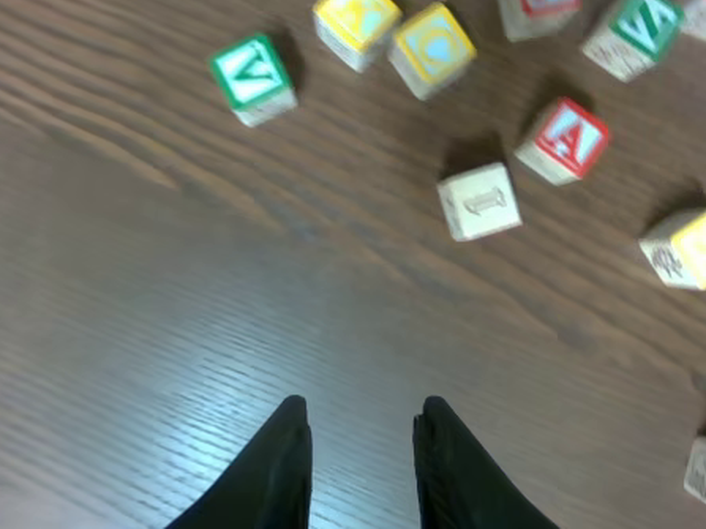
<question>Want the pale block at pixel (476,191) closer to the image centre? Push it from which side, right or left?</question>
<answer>right</answer>
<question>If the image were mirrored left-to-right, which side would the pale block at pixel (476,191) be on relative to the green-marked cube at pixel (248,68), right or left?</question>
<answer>left</answer>
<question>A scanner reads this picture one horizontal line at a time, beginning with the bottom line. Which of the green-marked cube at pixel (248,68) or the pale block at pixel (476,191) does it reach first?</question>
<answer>the pale block</answer>
